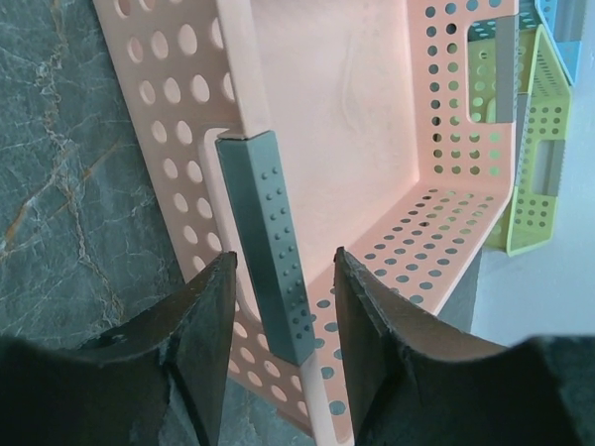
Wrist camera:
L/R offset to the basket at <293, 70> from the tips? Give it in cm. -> Right by 0.4 cm
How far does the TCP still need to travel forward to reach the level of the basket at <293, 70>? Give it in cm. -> 14.0 cm
